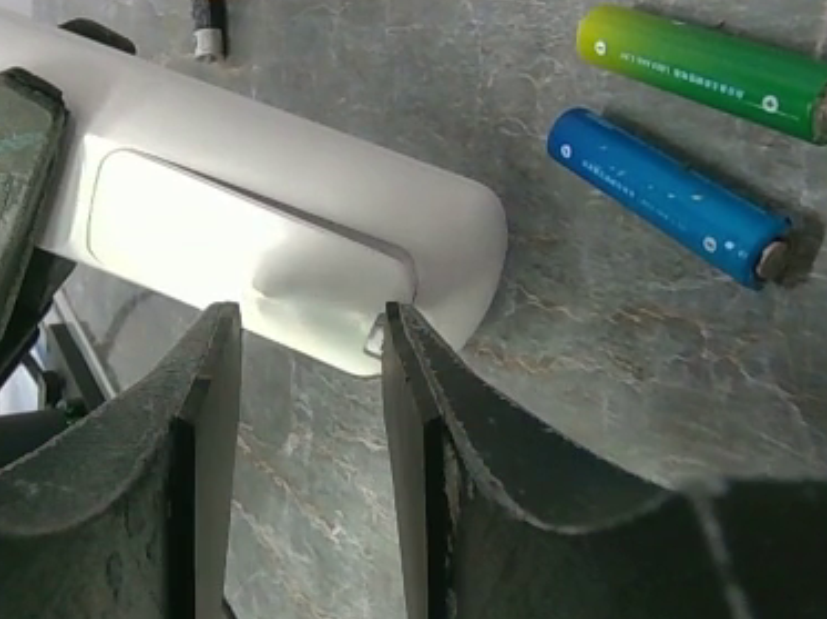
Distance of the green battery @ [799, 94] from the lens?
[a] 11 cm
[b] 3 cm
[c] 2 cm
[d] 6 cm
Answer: a
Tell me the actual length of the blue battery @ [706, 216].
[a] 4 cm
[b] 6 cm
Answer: a
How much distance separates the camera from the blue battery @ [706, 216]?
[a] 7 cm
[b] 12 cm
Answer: b
